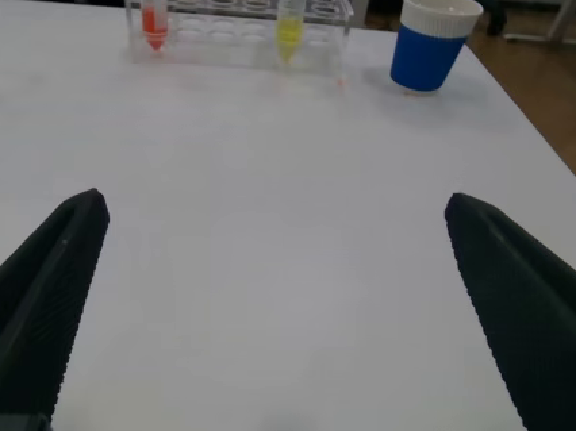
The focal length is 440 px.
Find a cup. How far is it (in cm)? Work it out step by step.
Pixel: (441, 12)
Edge pixels: (398, 36), (461, 47)
Size in the image = √((461 - 398)² + (47 - 36)²) = 64 px
Physical size ≈ 6.3 cm
Depth = focal length × physical size / size in the image = 440 × 6.3 / 64 = 43.3 cm
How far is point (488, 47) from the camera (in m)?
2.60
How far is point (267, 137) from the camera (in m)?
0.41
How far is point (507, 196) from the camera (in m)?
0.37
